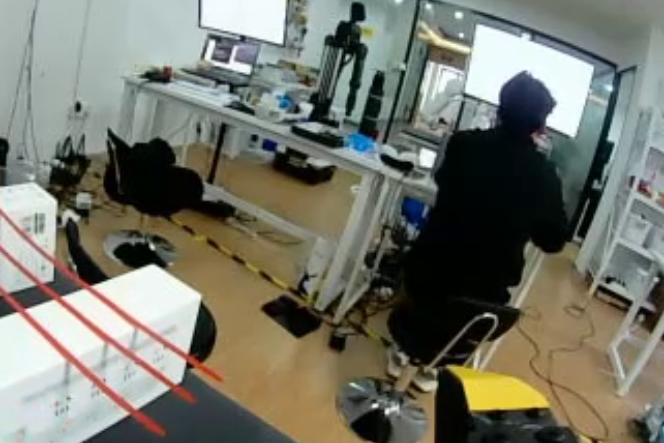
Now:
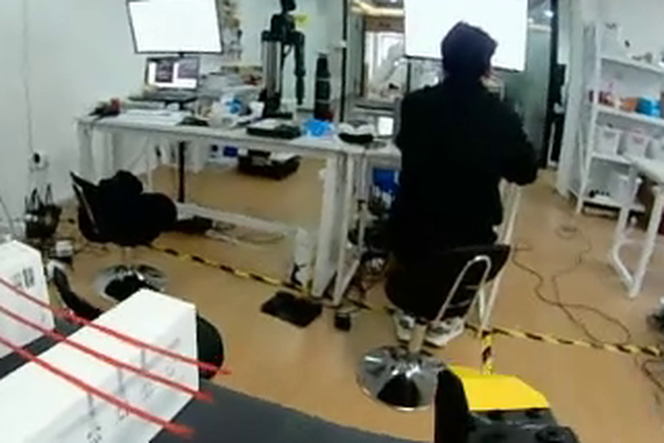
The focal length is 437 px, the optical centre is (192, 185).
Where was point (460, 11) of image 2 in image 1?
[525, 62]
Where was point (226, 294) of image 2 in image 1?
[231, 286]
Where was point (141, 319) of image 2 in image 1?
[143, 298]
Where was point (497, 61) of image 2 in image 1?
[552, 121]
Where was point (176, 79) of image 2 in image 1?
[233, 62]
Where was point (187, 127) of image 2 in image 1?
[232, 111]
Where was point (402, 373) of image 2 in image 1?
[381, 409]
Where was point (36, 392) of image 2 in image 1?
[14, 347]
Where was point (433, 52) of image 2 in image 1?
[490, 96]
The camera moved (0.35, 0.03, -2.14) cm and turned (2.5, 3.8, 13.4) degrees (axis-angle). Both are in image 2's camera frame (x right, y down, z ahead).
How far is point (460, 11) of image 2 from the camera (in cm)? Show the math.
In image 1: (525, 62)
Lens distortion: too large to triangulate
Depth by eye ≈ 157.4 cm
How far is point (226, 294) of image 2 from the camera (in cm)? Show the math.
In image 1: (231, 286)
Lens distortion: small
Without the rotation = (231, 286) rotated by (-2.5, -3.8, -13.4) degrees = (227, 297)
Shift in y = 297 - 294 = 3 px, too small to triangulate
Depth by eye ≈ 204.7 cm
